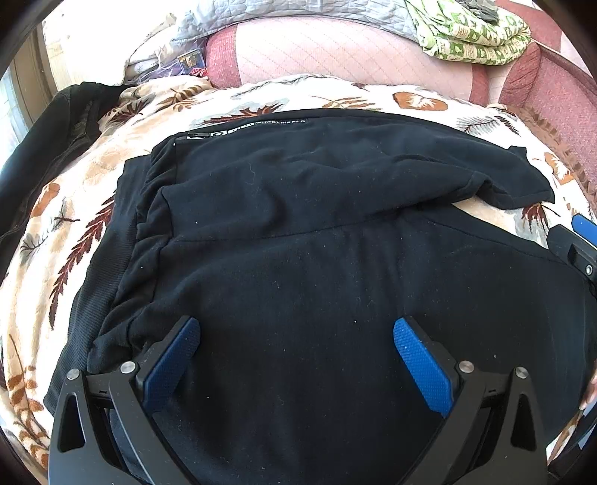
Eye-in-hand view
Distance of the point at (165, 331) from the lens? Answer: About 10 cm.
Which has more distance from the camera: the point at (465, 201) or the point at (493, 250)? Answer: The point at (465, 201).
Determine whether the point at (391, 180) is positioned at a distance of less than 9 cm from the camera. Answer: No.
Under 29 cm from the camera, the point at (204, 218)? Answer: Yes.
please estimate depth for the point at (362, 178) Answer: About 13 cm.
